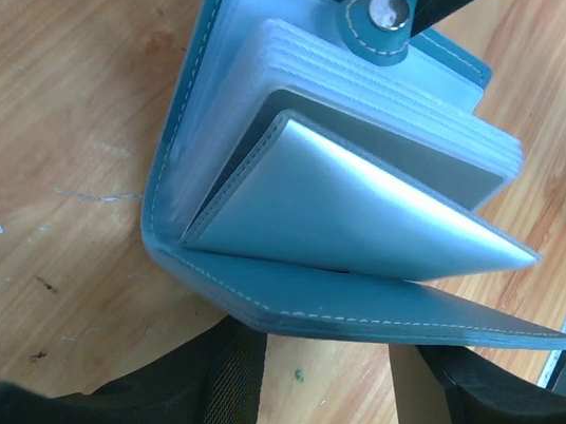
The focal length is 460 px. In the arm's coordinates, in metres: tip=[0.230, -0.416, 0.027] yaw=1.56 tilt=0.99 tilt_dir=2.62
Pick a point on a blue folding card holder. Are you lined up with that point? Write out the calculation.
Blue folding card holder: pixel (329, 167)
Going straight down, the gripper lands at: (328, 302)
Error right in the image: about -0.027 m
Error up in the image: about 0.039 m
Image right, in the arm's axes = (cos(yaw), sin(yaw)) = (cos(1.56), sin(1.56)) = (0.011, 1.000)
Image up, in the arm's axes = (-sin(yaw), cos(yaw)) = (-1.000, 0.011)
Move = error right * image right + error up * image up = -0.027 * (0.011, 1.000) + 0.039 * (-1.000, 0.011) = (-0.039, -0.027) m
New position = tip + move = (0.230, -0.416) + (-0.039, -0.027) = (0.191, -0.443) m
Length of the move = sqrt((-0.039)^2 + (-0.027)^2) = 0.047 m
Lined up (within 0.02 m)? 0.047 >= 0.02, so no
